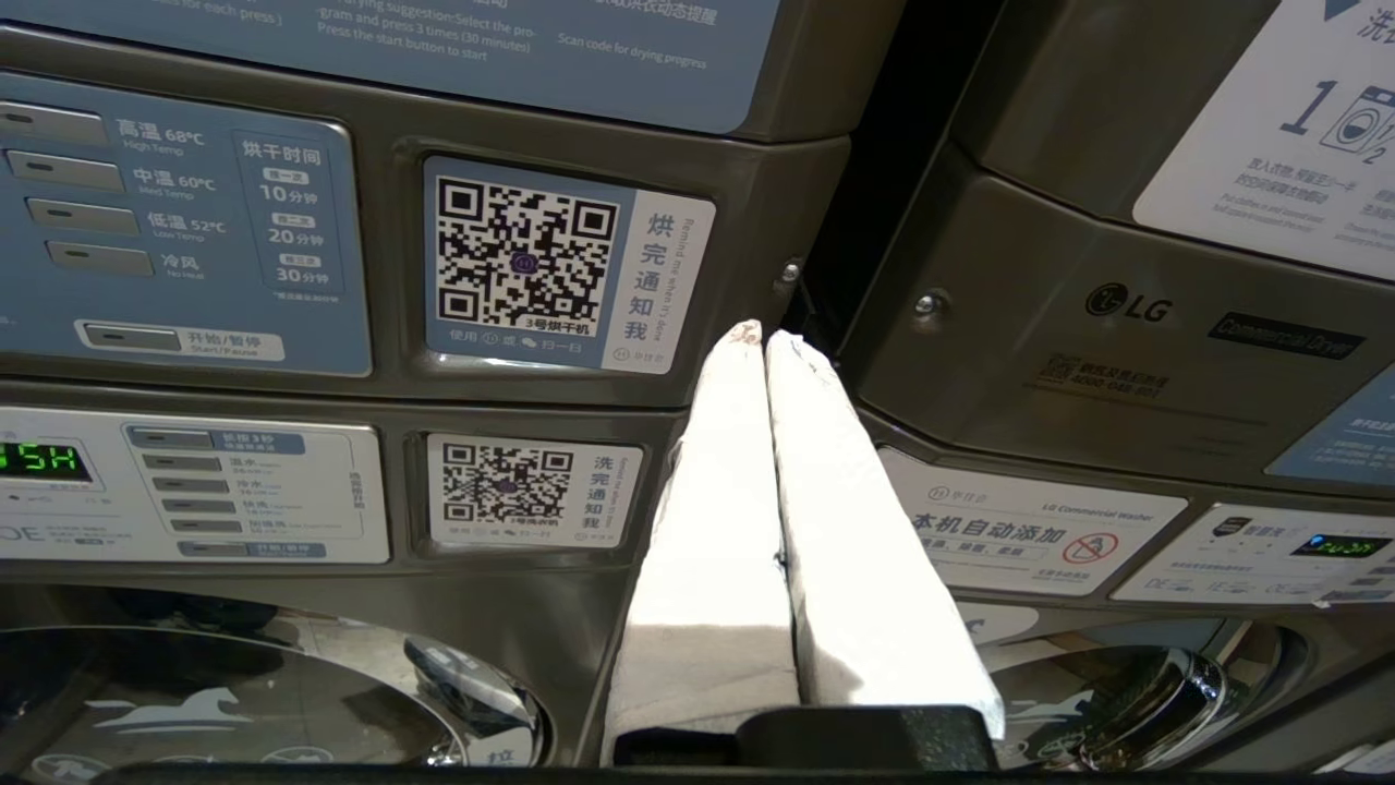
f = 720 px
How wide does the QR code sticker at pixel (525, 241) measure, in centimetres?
~6.1 cm

